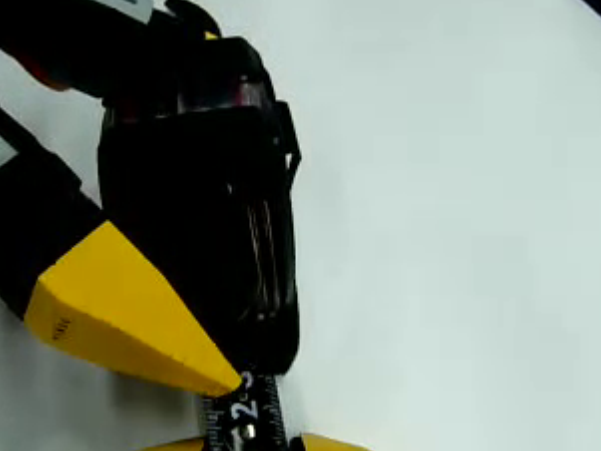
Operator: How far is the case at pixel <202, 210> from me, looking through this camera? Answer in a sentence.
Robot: From where the picture was taken, the case at pixel <202, 210> is about 10.9cm away.
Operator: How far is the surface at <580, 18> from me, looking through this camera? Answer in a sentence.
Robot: From where the picture was taken, the surface at <580, 18> is about 30.8cm away.
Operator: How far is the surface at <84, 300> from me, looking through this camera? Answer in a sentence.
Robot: From where the picture was taken, the surface at <84, 300> is about 8.1cm away.
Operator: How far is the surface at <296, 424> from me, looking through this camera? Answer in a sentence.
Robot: From where the picture was taken, the surface at <296, 424> is about 13.3cm away.
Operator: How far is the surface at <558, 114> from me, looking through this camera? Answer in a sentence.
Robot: From where the picture was taken, the surface at <558, 114> is about 22.3cm away.
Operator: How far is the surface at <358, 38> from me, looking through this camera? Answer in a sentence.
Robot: From where the picture was taken, the surface at <358, 38> is about 25.2cm away.
